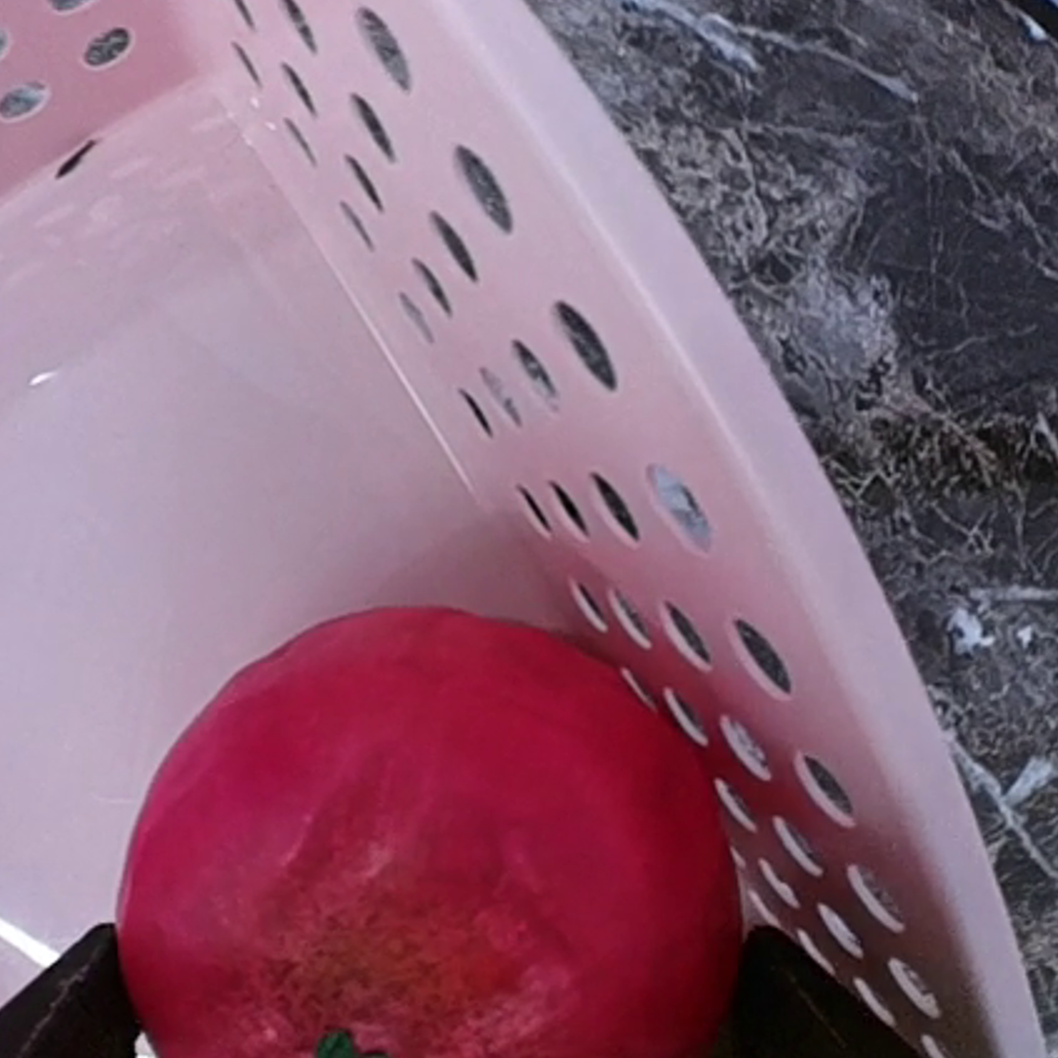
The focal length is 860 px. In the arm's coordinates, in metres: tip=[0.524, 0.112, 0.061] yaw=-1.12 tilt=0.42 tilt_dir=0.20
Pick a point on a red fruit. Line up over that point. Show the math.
Red fruit: pixel (433, 894)
Where the gripper would land: (437, 979)
Offset right in the image ≈ -0.002 m
Offset up in the image ≈ 0.019 m
Image right, in the arm's axes = (cos(yaw), sin(yaw)) = (cos(-1.12), sin(-1.12)) = (0.436, -0.900)
Image up, in the arm's axes = (-sin(yaw), cos(yaw)) = (0.900, 0.436)
Move = offset right × image right + offset up × image up = -0.002 × (0.436, -0.900) + 0.019 × (0.900, 0.436) = (0.016, 0.010) m
New position = tip + move = (0.524, 0.112) + (0.016, 0.010) = (0.540, 0.122) m
Distance to move = √(0.016² + 0.010²) = 0.019 m
Already lined up (within 0.02 m)? 0.019 < 0.02, so yes
